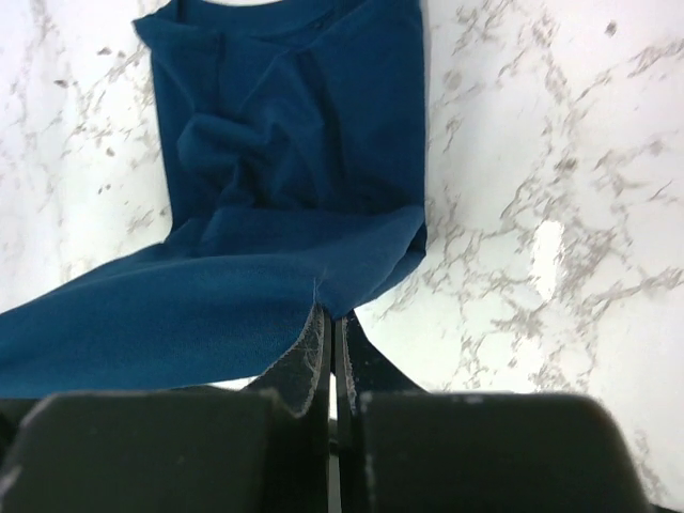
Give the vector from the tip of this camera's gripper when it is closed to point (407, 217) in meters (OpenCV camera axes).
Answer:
(0.049, -0.049, 0.142)

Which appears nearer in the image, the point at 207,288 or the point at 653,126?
the point at 207,288

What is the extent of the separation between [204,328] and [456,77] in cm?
23.7

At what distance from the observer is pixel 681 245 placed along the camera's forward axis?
260mm

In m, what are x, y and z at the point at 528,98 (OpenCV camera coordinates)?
(0.125, -0.105, 0.275)

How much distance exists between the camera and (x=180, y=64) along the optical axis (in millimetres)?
339

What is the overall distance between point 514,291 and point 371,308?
10.8 centimetres

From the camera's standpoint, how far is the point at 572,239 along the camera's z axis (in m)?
0.280

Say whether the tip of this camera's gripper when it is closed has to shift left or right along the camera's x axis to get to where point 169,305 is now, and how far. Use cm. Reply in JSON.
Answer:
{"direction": "left", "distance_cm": 7.0}

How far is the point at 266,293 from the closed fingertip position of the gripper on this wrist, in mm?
30

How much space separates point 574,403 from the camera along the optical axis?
0.034 meters

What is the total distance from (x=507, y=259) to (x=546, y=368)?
0.085 metres

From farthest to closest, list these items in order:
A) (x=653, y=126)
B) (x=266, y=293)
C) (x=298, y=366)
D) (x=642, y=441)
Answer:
(x=642, y=441) > (x=653, y=126) > (x=266, y=293) > (x=298, y=366)

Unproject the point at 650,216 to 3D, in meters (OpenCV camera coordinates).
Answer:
(0.197, -0.026, 0.263)

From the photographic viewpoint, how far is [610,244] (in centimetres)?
27.3

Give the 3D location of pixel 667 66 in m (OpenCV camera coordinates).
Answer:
(0.196, -0.114, 0.248)

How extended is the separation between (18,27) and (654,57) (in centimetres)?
55.1

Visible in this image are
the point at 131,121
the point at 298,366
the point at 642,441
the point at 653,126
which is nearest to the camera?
the point at 298,366

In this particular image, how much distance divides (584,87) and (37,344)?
1.125ft

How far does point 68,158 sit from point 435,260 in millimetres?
380

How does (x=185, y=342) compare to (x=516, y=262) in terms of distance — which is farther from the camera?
(x=516, y=262)

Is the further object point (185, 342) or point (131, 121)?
point (131, 121)

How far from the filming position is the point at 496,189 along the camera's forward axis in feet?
0.957

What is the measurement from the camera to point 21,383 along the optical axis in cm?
20.1

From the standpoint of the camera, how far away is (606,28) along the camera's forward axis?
10.03 inches

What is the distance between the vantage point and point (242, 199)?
0.341m

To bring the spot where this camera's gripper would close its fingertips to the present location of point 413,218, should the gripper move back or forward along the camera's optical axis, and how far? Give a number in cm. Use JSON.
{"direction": "forward", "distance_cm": 14.3}
